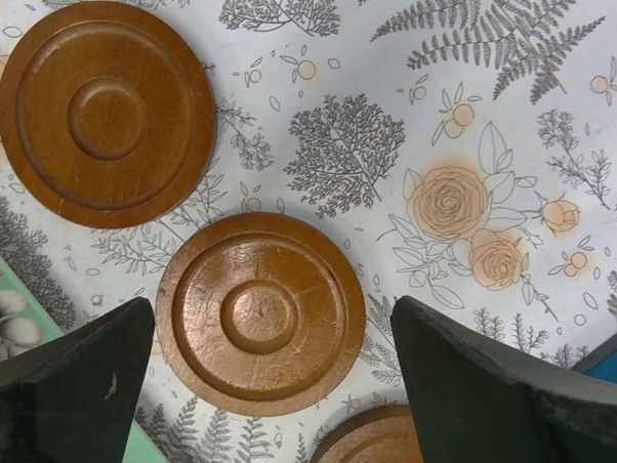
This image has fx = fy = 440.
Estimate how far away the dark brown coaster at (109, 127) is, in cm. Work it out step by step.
Real size ≈ 10.8 cm
Edge pixels: (7, 153), (204, 75)
Apparent size = √((204 - 7)² + (153 - 75)²) = 212 px
Distance = focal length · real size / apparent size = 440 · 10.8 / 212 = 22.4 cm
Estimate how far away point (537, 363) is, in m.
0.088
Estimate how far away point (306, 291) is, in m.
0.229
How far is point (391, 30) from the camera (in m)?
0.215
